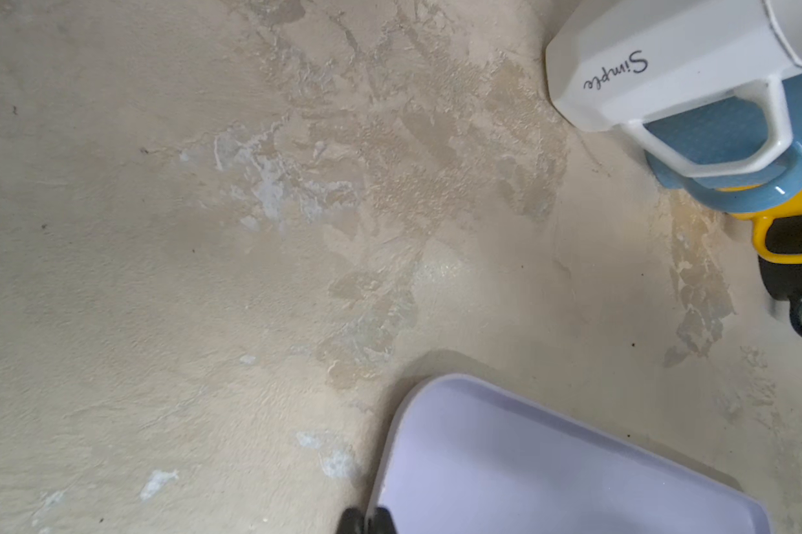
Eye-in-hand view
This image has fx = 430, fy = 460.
Moving the lilac tray at (557, 529) the greatest distance sideways to touch a side border, which border, left or right, would it touch?

left

Suppose the robot wants the handle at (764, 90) dead centre in its view. Should it rotate the camera right or left?

right

If only the left half of the picture were blacked out, would the lilac tray at (557, 529) be mostly blacked out too?

no

To move the white mug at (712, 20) farther from the middle of the picture, which way would it have to go, right or left?

right

